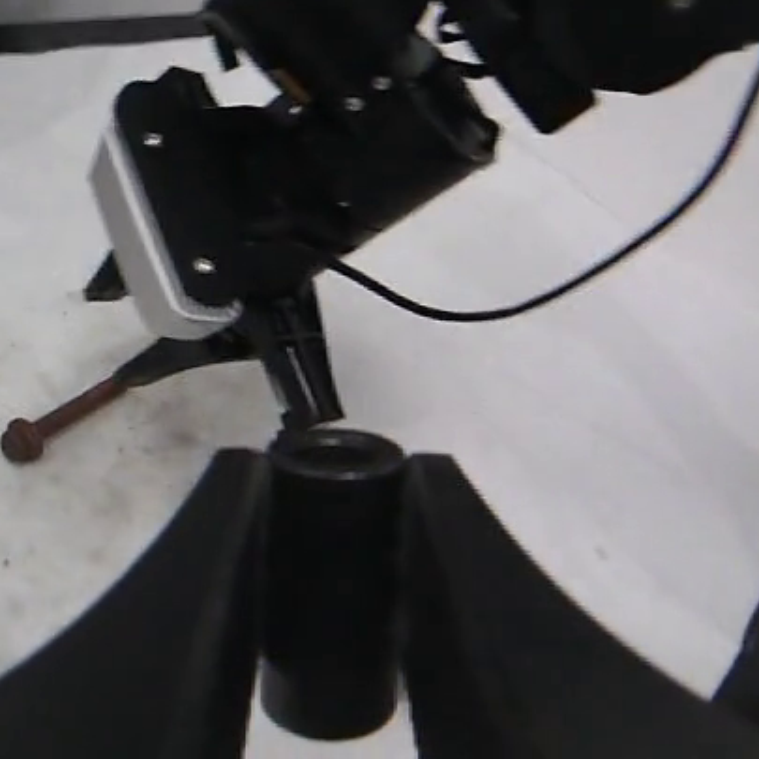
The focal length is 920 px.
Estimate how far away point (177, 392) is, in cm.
44.1
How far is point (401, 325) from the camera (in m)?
0.540
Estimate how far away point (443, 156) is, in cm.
28.8
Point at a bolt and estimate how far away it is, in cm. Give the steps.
Location: (25, 439)
Endpoints: (4, 455), (103, 380)
Size in pixels = √((103 - 4)² + (455 - 380)²) = 124 px
True size ≈ 5.5 cm
Depth = focal length × true size / size in pixels = 920 × 5.5 / 124 = 40.8 cm
